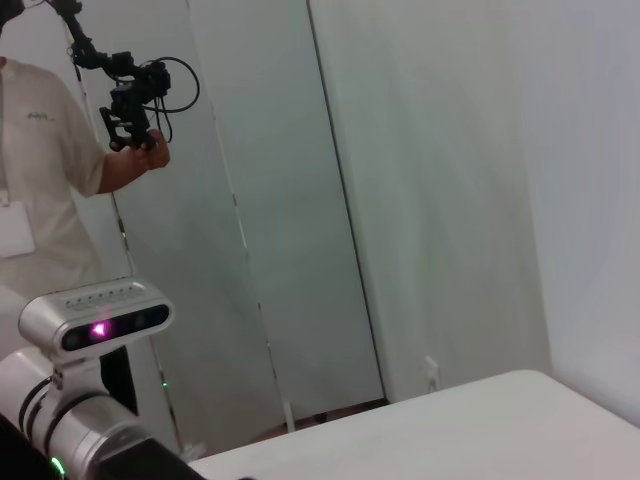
Depth reading at the person? -> 1195 millimeters
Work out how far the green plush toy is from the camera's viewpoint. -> no green plush toy in this image
I'd like the distance from the camera to the spot at column 313, row 151. -> 1909 millimeters
